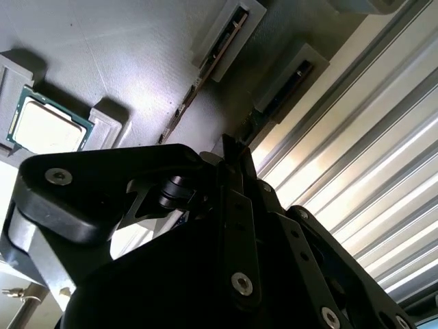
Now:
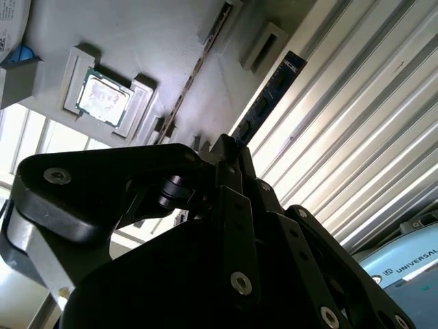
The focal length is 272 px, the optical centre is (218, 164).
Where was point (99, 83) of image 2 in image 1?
[41, 110]
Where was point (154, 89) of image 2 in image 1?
[124, 122]
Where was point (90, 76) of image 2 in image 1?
[27, 99]
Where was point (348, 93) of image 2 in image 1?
[391, 142]
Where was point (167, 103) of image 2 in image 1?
[143, 140]
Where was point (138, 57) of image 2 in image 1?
[102, 74]
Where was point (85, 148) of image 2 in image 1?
hidden
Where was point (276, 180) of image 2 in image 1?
hidden
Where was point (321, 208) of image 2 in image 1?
hidden
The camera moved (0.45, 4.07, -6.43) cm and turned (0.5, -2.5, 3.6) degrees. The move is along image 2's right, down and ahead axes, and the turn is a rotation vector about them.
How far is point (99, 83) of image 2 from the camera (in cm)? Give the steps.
Match in image 1: (41, 110)
Lens distortion: small
Without the rotation = (41, 110) rotated by (-0.5, 2.5, -3.6) degrees = (55, 124)
Parallax in x = 55 − 99 = -44 px
Pixels from centre = 55 − 218 = -163 px
Depth = (focal length × move right − pixels from centre × move ahead) / parallax = (272 × 0.45 − (-163) × (-6.43)) / (-44) = (122.4 − 1048.09) / (-44) = -925.69 / (-44) = 21.0 cm
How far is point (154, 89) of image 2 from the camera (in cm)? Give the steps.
Match in image 1: (124, 122)
Lens distortion: small
Without the rotation = (124, 122) rotated by (-0.5, 2.5, -3.6) degrees = (135, 131)
Parallax in y = 131 − 89 = 42 px
Pixels from centre = 131 − 164 = -33 px
Depth = (focal length × move down − pixels from centre × move ahead) / parallax = (272 × 4.07 − (-33) × (-6.43)) / 42 = (1107.04 − 212.19) / 42 = 894.85 / 42 = 21.3 cm
